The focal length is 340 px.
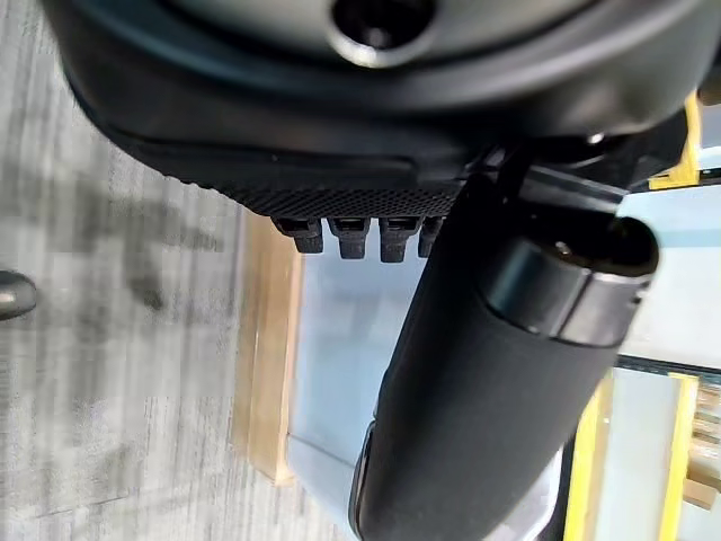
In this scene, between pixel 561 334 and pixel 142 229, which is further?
pixel 142 229

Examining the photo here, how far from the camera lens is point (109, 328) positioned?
0.539 meters

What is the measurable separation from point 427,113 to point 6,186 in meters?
0.646

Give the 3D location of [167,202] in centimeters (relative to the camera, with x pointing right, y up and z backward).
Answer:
(-35.4, 13.7, -57.5)

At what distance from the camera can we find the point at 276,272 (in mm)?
593

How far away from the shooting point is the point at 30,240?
1.529 feet

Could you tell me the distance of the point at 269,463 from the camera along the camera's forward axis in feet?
1.903

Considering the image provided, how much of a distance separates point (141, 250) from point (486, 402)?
64.5cm

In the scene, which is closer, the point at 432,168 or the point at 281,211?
the point at 432,168

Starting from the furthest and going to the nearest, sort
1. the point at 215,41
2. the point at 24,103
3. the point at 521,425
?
1. the point at 24,103
2. the point at 521,425
3. the point at 215,41

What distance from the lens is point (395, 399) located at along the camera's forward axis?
72mm

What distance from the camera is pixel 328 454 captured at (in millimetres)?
473

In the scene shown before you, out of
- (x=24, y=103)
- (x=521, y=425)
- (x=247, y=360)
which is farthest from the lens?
(x=247, y=360)

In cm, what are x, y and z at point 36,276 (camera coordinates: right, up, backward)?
(-47.7, 1.0, -47.4)

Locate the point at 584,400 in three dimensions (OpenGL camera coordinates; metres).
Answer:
(0.037, -0.021, -0.061)

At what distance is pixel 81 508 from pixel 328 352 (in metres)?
0.477

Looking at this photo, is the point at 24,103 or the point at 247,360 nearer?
the point at 24,103

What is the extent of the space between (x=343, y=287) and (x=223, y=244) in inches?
12.22

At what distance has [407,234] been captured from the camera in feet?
0.441

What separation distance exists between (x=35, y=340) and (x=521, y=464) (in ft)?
2.169

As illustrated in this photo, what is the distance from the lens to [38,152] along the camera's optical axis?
0.462m

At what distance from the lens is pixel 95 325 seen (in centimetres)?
52.6

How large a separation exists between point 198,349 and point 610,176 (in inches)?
27.63
